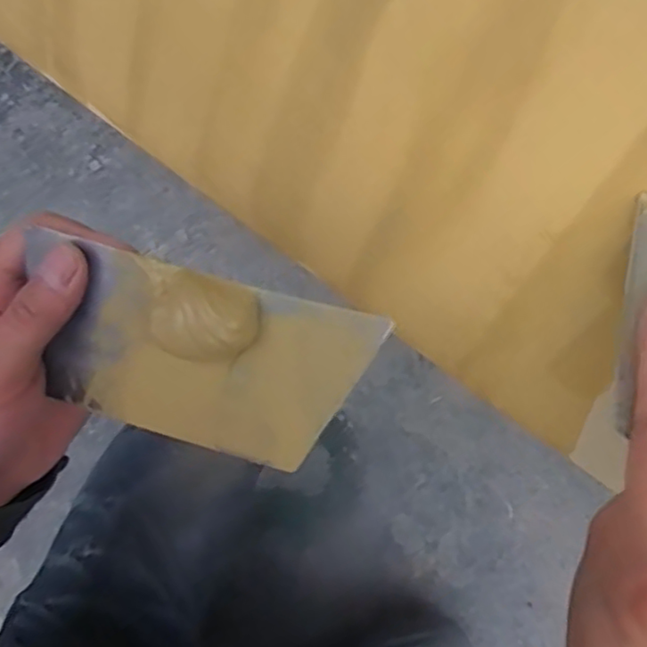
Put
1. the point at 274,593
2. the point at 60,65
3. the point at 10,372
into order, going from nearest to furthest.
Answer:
1. the point at 10,372
2. the point at 60,65
3. the point at 274,593

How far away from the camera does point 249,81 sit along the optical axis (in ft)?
0.91

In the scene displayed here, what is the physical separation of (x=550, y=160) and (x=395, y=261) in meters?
0.09

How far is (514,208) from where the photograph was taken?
0.24 m

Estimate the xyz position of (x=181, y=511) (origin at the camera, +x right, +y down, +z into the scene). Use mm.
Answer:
(-138, 183, 625)

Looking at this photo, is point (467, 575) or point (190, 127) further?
point (467, 575)

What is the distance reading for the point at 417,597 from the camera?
0.88 metres

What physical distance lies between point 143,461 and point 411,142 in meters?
0.49

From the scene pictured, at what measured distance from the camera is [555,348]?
10.31 inches

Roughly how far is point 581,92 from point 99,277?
181mm

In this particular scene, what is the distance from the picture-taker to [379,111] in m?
0.25

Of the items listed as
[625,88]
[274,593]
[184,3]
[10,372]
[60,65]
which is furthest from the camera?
[274,593]

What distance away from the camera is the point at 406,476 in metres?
0.96

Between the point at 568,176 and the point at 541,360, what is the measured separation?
84mm

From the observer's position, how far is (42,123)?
48.01 inches

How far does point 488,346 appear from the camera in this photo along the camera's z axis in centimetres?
28.3

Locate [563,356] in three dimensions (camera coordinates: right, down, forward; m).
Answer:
(0.098, 0.013, 0.261)

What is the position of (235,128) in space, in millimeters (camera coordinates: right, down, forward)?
(-40, -89, 295)

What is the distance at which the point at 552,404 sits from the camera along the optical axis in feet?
0.91

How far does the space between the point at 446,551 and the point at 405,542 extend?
0.193 feet

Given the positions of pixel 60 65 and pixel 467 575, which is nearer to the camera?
pixel 60 65

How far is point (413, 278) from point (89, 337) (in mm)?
140
